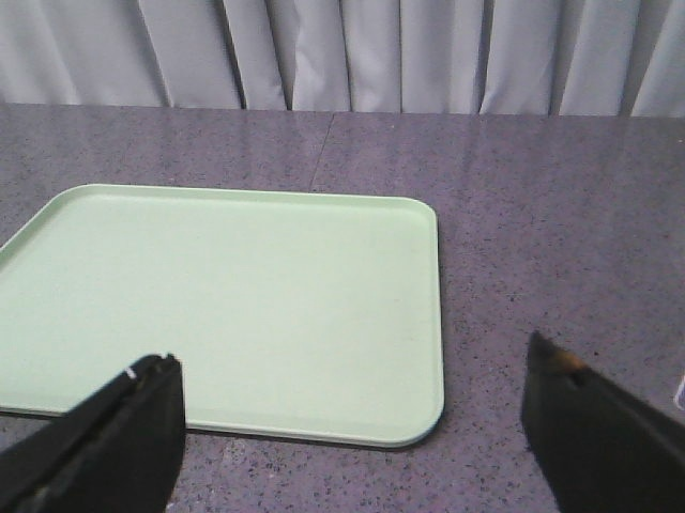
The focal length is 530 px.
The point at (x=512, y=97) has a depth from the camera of 27.4 in.
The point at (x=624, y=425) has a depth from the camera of 3.1 in.
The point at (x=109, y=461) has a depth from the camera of 3.4 in.
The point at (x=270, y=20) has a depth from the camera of 26.9 in.
